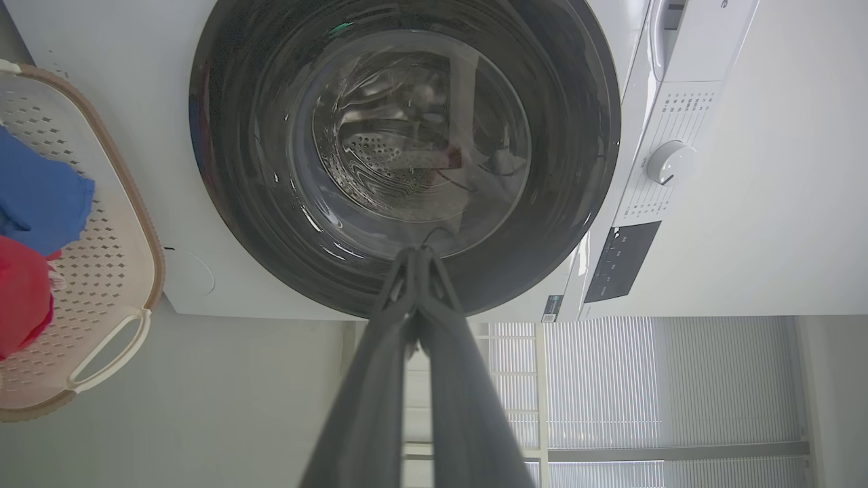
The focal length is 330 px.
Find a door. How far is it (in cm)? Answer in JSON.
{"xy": [576, 169], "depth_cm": 38.9}
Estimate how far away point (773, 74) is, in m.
0.38
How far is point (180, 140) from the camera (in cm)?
41.8
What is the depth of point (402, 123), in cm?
44.4
